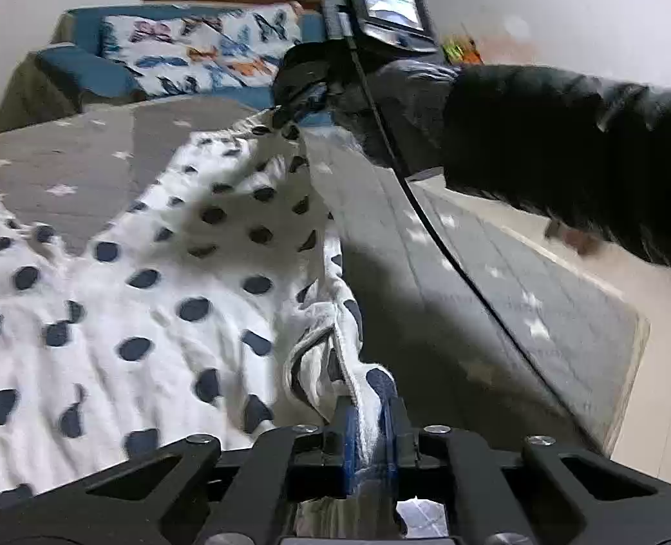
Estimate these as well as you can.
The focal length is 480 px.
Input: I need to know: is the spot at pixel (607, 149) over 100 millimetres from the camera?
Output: yes
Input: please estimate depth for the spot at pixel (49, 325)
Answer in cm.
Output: 24.6
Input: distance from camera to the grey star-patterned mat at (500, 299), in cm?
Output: 36.5
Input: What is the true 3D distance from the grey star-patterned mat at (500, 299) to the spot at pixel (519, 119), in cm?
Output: 14.9
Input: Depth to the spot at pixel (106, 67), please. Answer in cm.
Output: 136.4
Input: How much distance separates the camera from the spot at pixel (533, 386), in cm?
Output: 28.3
